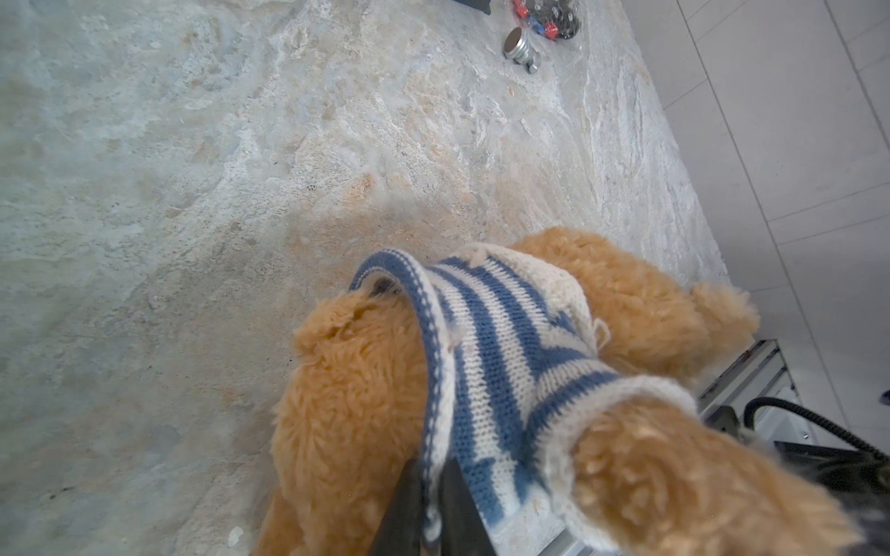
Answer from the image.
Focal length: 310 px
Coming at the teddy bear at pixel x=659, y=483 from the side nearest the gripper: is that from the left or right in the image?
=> left
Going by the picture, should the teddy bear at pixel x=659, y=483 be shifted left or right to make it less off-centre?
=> left
